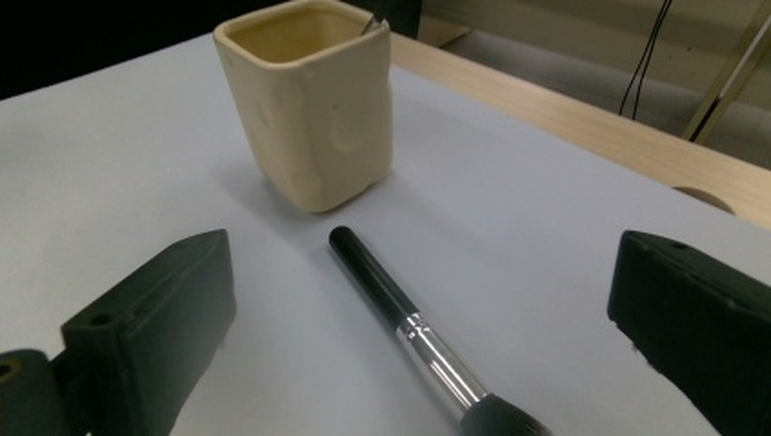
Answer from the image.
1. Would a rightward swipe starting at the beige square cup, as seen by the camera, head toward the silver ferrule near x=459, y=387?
yes
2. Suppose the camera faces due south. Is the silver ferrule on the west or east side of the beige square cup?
west
